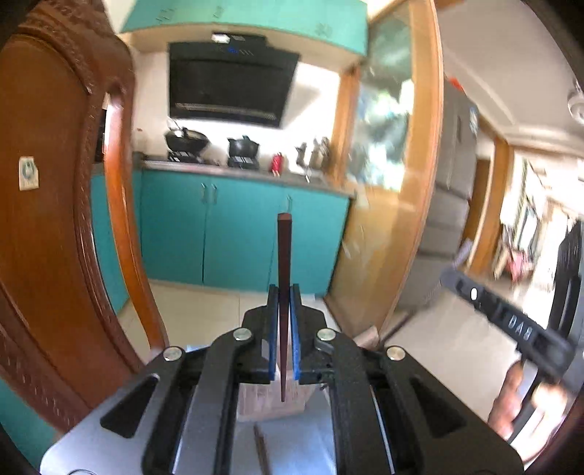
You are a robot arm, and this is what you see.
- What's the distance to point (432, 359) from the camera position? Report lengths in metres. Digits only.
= 1.01
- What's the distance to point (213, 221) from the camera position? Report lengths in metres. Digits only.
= 1.24
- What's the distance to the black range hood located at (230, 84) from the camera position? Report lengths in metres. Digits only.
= 1.26
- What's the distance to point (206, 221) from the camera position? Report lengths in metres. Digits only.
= 1.23
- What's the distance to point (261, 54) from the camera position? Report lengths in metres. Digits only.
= 1.09
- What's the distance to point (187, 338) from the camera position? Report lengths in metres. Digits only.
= 0.95
